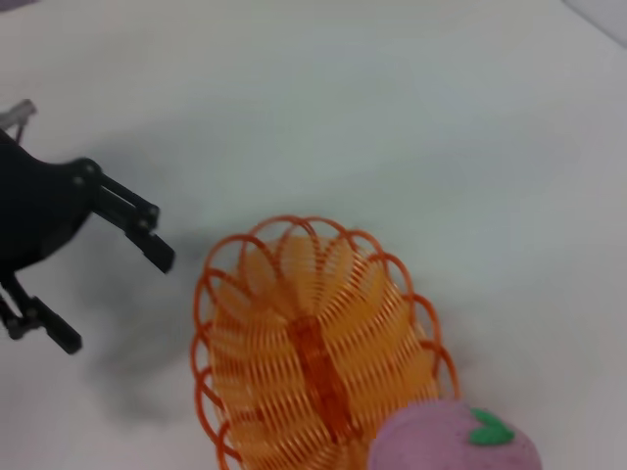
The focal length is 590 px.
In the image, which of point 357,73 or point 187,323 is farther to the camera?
point 357,73

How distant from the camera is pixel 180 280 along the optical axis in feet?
1.265

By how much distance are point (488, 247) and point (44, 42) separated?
476mm

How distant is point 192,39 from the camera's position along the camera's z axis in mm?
561

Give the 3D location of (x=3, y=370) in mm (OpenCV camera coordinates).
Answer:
(-189, 80, 359)

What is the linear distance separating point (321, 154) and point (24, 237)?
0.708ft

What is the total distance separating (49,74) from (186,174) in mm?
208

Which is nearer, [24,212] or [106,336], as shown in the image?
[24,212]

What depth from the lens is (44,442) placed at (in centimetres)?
32.7

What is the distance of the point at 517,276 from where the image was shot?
1.172 feet

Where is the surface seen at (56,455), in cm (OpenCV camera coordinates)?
(-14.1, 11.8, 32.2)

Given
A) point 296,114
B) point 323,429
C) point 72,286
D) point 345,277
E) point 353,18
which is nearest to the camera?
point 323,429

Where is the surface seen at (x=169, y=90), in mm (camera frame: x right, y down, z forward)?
(-129, -126, 515)

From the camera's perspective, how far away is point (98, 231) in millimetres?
421

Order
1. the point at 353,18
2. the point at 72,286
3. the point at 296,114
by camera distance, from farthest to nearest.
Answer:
1. the point at 353,18
2. the point at 296,114
3. the point at 72,286

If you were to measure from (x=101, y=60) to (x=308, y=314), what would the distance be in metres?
0.357

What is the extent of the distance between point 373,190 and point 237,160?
0.109m

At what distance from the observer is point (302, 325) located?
34.2 centimetres

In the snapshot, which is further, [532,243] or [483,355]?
[532,243]

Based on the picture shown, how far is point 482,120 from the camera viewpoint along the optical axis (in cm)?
44.6

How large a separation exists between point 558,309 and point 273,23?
0.374 m

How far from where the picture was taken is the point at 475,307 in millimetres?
348

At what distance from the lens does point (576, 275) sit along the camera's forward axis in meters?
0.353
